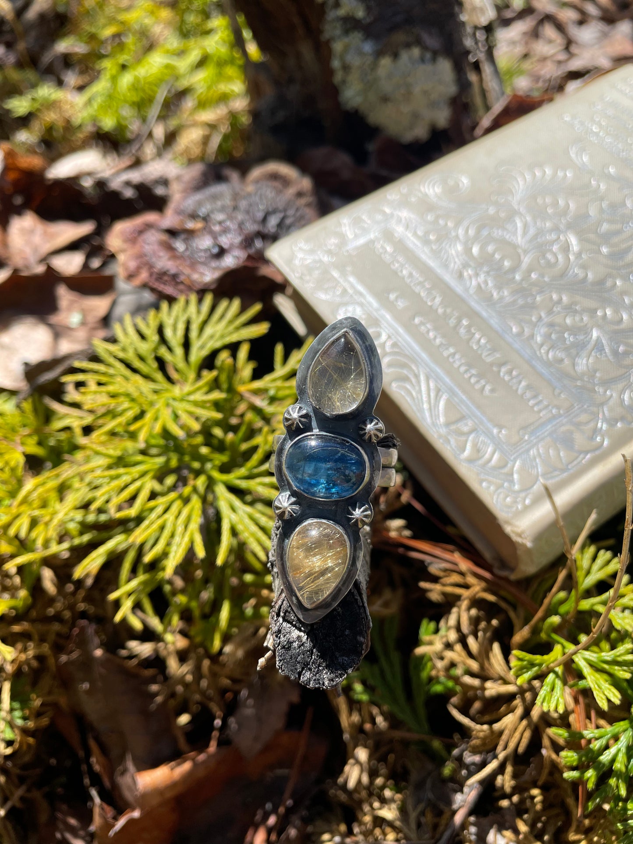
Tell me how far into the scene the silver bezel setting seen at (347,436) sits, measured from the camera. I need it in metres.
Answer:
0.140 metres.
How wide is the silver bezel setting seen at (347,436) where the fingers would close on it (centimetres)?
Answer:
1.7 centimetres.
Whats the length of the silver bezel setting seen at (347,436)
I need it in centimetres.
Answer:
4.8 centimetres.
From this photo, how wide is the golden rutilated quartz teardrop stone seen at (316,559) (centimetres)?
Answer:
0.9 centimetres.
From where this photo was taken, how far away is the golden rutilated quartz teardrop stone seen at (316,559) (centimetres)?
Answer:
13.4 centimetres.
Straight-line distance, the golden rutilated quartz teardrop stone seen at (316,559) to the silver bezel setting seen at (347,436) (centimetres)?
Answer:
2.0 centimetres.
